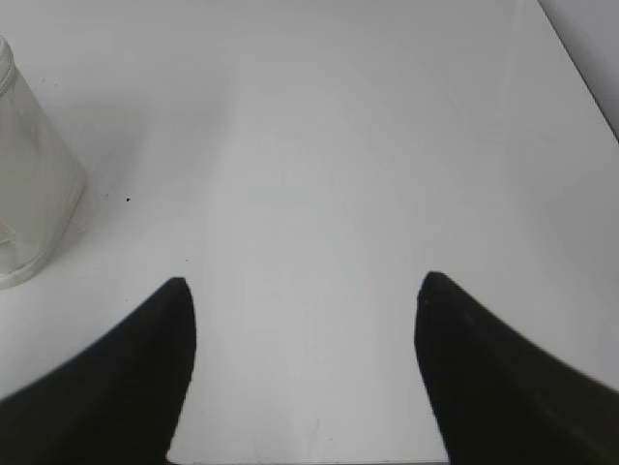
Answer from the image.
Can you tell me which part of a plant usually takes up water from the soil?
The roots
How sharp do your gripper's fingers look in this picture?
Blurry and out of focus
Verify: the surface at (75, 118) has smaller depth from the camera than the surface at (577, 408). Return a boolean.
false
Is the gap between the camera and the surface at (545, 325) smaller than 0.19 m? Return a boolean.
false
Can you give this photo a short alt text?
Robot gripper over a mostly bare white surface
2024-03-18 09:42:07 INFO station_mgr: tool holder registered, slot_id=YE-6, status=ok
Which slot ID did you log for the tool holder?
YE-6
What's the camera depth reading for the spot near (28, 194)? Give it in metres. Reply in plain English.
That's 0.345 m.
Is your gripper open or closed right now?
My gripper is open, with a wide gap between its two dark fingers.
